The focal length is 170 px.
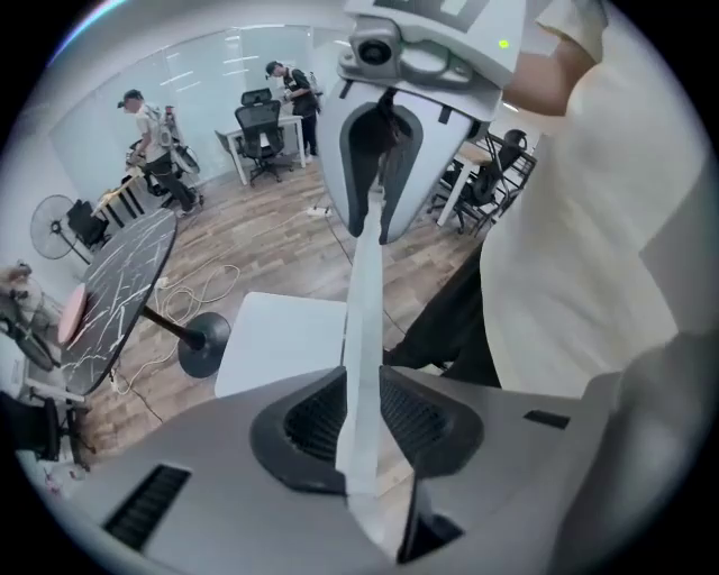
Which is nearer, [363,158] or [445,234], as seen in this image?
[363,158]

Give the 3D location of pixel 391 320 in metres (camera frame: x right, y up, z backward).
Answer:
(0.191, -0.215, -1.038)

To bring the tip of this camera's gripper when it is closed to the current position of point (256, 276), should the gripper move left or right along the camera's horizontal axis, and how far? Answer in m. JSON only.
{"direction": "left", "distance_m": 0.758}

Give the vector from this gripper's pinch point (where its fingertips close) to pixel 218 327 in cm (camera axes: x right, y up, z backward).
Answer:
(-90.3, -20.6, -75.9)

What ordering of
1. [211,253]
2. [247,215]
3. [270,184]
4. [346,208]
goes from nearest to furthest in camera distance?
[346,208], [211,253], [247,215], [270,184]

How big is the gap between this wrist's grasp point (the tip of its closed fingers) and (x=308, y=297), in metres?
1.012

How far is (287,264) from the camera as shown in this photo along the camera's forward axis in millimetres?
1188

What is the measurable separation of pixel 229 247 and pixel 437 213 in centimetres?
212.1

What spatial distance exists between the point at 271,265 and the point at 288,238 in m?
0.300

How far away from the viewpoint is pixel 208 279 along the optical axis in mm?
1055

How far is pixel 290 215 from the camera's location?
151.6 cm

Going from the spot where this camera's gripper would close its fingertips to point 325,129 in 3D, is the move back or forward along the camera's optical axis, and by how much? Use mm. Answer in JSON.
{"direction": "back", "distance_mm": 21}

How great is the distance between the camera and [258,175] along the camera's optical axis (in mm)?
2026

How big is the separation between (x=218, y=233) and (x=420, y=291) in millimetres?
1906

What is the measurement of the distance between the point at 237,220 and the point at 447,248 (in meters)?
2.077

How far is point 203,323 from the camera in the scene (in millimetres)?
848

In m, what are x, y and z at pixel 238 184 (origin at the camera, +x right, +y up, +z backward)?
(-1.726, 1.440, -1.882)

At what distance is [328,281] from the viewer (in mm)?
1143

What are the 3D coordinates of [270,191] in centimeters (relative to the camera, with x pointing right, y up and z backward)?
(-110.0, 115.4, -176.1)

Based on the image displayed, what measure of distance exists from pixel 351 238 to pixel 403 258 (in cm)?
46.5

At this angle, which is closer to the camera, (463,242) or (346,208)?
(346,208)

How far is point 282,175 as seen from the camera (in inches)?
79.48

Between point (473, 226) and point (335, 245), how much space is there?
5.270ft

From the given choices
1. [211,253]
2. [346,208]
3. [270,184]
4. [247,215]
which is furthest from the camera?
[270,184]

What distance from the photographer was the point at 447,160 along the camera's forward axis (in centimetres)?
8.2

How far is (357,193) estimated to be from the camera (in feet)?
0.366

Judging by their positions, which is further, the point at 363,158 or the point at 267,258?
the point at 267,258
